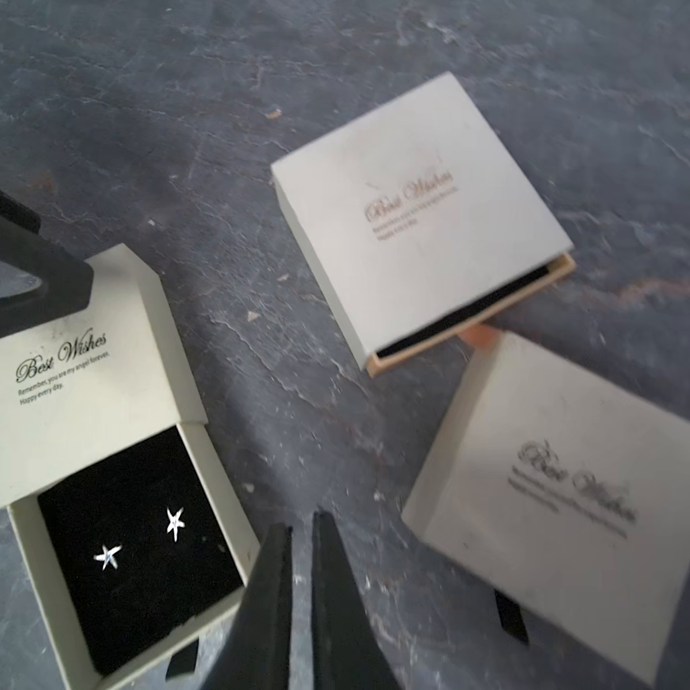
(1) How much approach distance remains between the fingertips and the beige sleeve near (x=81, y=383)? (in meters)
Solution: approx. 0.071 m
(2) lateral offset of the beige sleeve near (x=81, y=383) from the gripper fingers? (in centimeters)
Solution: left 8.9 cm
